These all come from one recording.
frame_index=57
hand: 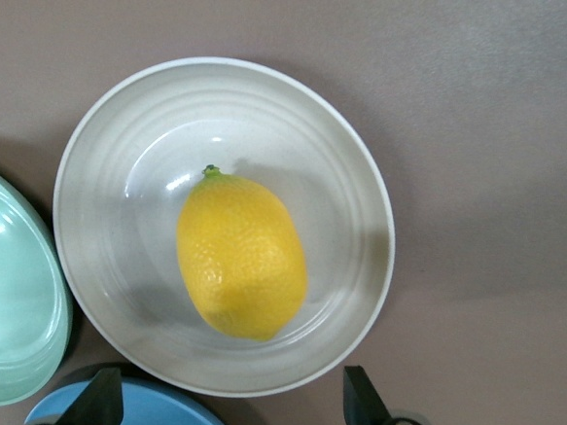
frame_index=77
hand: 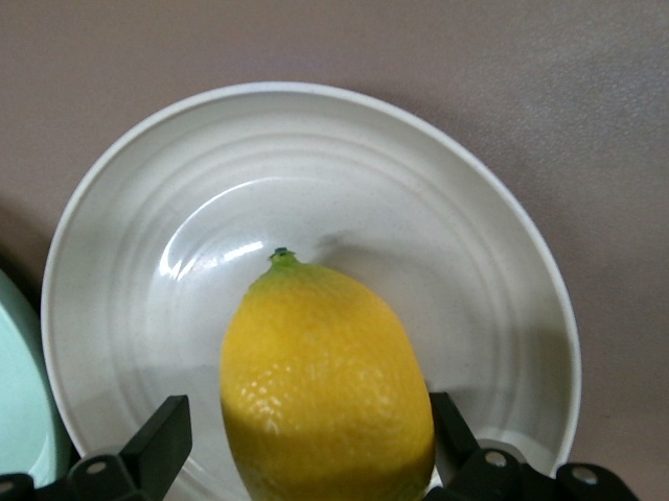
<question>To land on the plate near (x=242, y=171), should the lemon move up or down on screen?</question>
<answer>Up.</answer>
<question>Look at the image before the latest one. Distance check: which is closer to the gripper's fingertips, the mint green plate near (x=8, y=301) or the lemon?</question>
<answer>The lemon.</answer>
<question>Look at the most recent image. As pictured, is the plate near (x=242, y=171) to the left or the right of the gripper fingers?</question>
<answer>Left.</answer>
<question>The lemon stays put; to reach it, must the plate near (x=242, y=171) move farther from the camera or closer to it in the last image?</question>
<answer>Closer.</answer>
